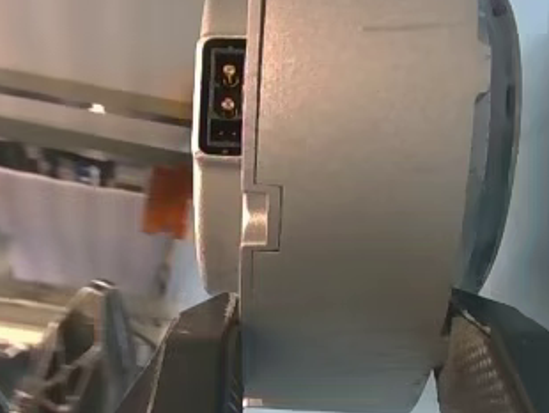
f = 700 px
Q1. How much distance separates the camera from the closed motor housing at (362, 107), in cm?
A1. 8.3

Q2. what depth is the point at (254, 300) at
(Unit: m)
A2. 0.088

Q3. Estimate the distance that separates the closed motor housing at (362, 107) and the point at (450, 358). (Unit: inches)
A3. 1.4

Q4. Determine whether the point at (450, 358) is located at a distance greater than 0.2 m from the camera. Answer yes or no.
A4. No

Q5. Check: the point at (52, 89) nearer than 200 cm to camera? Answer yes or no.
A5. Yes

